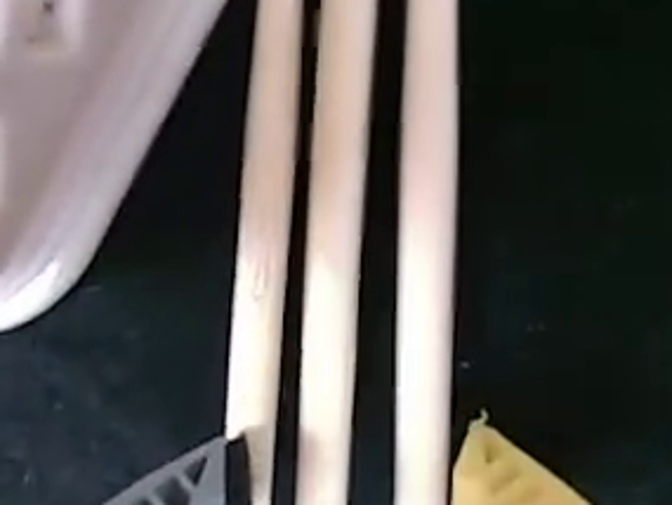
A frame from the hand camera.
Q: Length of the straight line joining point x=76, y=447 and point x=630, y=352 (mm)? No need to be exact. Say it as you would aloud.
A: eighty-three millimetres
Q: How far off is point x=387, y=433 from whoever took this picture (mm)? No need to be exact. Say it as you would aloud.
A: one hundred fifty-one millimetres
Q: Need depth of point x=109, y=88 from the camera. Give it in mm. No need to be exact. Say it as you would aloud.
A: one hundred forty-six millimetres
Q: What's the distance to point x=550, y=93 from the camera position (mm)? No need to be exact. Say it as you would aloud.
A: one hundred forty-two millimetres
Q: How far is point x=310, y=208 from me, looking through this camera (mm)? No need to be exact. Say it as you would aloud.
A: one hundred forty-eight millimetres
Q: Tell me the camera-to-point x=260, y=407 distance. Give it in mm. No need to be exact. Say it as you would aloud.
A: one hundred fifty-two millimetres
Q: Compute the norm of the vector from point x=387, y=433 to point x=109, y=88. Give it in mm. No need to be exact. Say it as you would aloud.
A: sixty-two millimetres
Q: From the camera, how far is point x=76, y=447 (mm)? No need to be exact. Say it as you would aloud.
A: one hundred sixty-one millimetres
